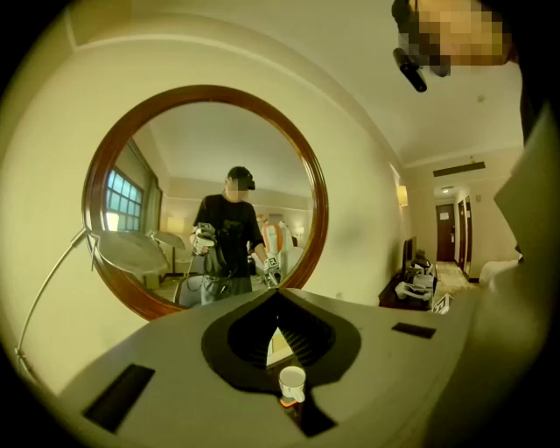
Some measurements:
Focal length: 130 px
Query: The surface at 291,128 vs the surface at 384,162: is the first one nearer the camera?
Result: yes
Query: The surface at 299,224 vs the surface at 365,241: is the first one farther from the camera?
Result: no
Query: Is the camera closer to the surface at 310,161 than to the surface at 366,150?
Result: yes
Query: Estimate the distance that separates the surface at 299,224 and the surface at 291,128. [cm]
Result: 38.2 centimeters
